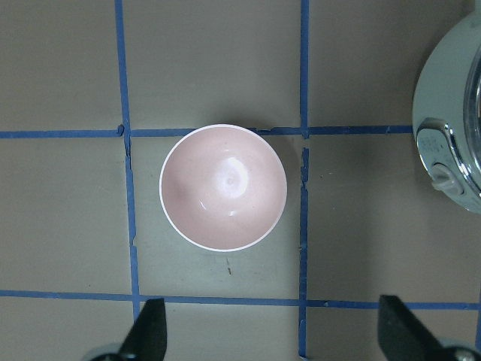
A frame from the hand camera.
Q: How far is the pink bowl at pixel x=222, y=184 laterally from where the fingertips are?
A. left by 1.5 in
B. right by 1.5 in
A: A
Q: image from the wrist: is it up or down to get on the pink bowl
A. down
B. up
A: B
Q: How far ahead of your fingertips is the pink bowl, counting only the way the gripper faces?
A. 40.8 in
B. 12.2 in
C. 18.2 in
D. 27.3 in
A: B
